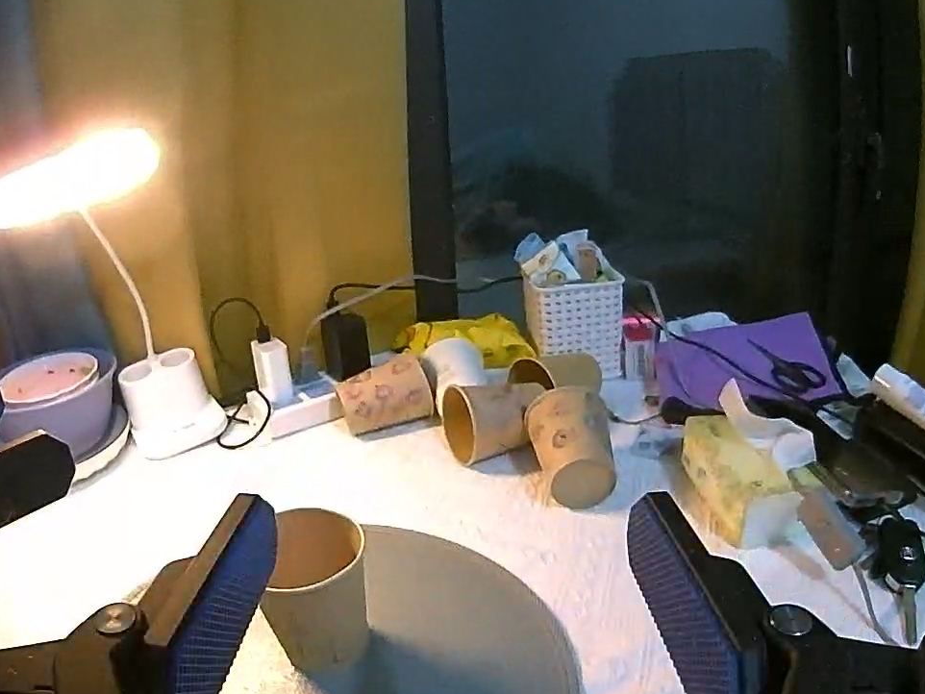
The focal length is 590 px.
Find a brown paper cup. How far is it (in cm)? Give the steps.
Position in the image: (568, 422)
Edges: (556, 389), (596, 503)
Span in pixels = sqrt((596 - 556)^2 + (503 - 389)^2) = 121 px
True span ≈ 9.8 cm
Depth = focal length * true span / span in pixels = 590 * 9.8 / 121 = 47.8 cm
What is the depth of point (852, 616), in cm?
28.8
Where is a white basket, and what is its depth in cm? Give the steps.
Position in the image: (568, 317)
Edges: (527, 324), (622, 324)
Span in pixels = 622 - 527 = 95 px
True span ≈ 10.4 cm
Depth = focal length * true span / span in pixels = 590 * 10.4 / 95 = 64.6 cm
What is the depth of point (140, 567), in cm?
38.8
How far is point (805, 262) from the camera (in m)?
1.064
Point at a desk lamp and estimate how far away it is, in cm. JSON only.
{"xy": [173, 412], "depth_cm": 57.5}
